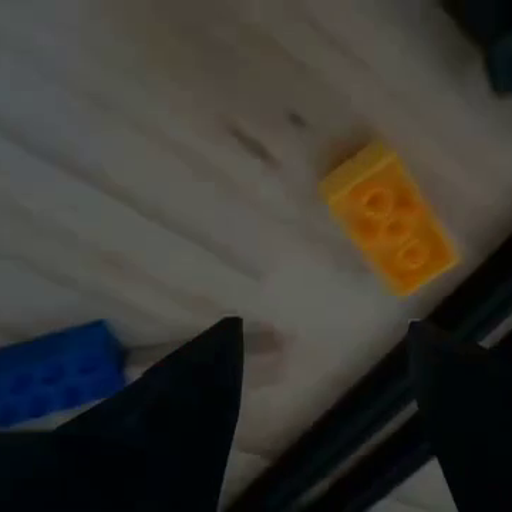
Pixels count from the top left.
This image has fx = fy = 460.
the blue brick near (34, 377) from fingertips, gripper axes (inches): left 5.0, down 2.7, forward 3.2
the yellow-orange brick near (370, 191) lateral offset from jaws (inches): right 0.9
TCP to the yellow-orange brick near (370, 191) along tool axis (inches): 3.4
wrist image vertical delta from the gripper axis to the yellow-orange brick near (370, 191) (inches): up 0.6
